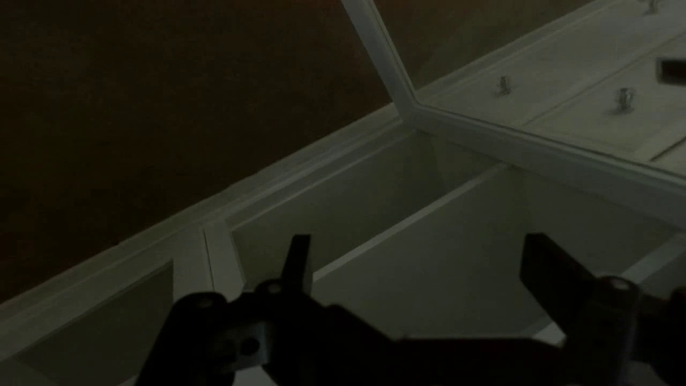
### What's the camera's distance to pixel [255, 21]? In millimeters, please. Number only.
834

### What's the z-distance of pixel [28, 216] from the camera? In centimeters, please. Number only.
80.2

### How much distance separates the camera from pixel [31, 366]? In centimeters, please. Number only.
70.6

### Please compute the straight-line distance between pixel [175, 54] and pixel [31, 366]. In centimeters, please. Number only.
63.8

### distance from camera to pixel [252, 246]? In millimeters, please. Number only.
863

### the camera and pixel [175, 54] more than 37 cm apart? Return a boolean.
True

